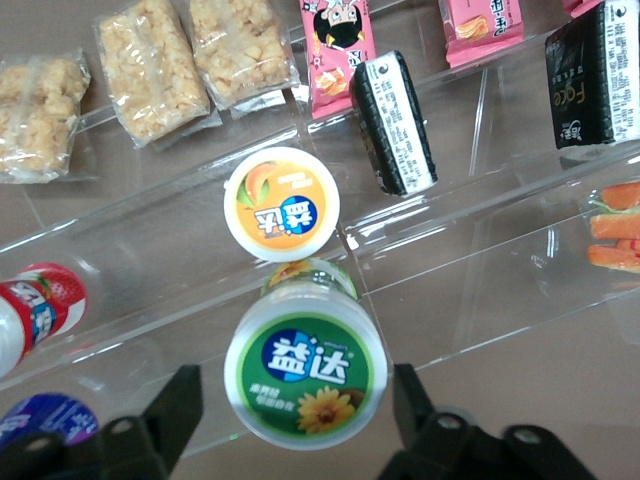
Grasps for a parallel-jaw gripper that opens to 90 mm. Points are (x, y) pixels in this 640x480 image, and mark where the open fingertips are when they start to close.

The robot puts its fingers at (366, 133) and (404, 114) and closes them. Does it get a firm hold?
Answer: No

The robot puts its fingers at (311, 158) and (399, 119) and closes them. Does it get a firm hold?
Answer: No

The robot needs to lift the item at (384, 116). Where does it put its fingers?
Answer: [[347, 147], [429, 118]]

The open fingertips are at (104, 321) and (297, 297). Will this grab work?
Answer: No

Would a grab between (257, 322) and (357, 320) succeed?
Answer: No

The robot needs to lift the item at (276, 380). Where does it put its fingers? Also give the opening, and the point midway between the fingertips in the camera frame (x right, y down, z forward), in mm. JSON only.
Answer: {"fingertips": [[213, 338], [402, 341]], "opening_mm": 77, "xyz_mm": [-6, 40, 156]}

